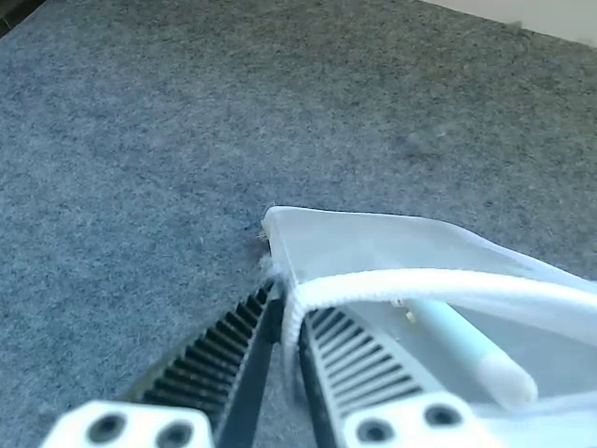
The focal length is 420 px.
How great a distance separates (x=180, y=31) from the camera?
0.420 meters

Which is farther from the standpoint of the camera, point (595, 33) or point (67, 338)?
point (595, 33)

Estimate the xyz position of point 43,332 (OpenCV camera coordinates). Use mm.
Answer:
(-168, 72, 283)

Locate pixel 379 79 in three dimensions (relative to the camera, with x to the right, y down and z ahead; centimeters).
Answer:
(7.2, -12.9, 38.2)

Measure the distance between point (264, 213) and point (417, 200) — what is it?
116 mm

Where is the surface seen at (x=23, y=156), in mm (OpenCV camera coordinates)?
(-227, -56, 353)

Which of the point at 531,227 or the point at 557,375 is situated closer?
the point at 557,375

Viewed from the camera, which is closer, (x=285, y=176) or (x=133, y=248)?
(x=133, y=248)

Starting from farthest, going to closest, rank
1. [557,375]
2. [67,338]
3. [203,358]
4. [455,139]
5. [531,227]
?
[455,139]
[531,227]
[67,338]
[557,375]
[203,358]

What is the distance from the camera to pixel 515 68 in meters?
0.384

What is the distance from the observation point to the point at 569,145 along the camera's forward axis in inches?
13.49

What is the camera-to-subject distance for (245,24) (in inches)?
16.61

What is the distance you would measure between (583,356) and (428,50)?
0.285 m

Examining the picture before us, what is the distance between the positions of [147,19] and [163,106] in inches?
4.80

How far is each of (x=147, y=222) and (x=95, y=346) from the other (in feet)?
0.305

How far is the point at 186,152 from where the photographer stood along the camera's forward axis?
1.149 feet

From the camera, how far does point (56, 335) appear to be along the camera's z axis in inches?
11.07

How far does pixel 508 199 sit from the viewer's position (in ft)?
1.053

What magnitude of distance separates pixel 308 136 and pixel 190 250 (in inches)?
5.28

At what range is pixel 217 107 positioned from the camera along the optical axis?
372 millimetres

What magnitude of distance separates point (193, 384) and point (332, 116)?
305 millimetres

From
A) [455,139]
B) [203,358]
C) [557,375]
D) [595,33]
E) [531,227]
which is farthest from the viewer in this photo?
[595,33]

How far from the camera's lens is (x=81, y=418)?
7.3 centimetres
